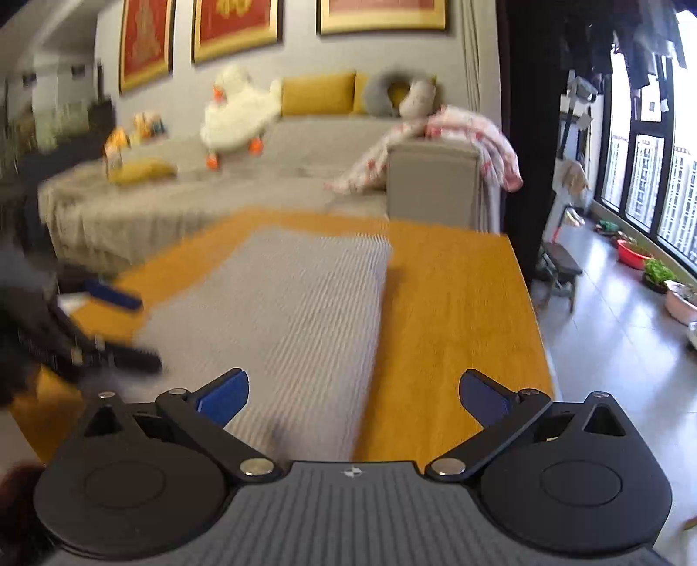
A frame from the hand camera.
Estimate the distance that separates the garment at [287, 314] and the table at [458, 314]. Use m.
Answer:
~0.17 meters
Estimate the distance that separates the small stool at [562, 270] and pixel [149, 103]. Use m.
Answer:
~2.78 meters
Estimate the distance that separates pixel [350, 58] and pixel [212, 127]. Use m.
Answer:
~0.81 meters
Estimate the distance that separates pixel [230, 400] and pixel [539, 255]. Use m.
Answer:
~1.51 meters
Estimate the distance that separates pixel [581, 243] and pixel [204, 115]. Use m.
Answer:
~2.84 meters
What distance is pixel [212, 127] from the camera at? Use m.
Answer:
~1.45 meters
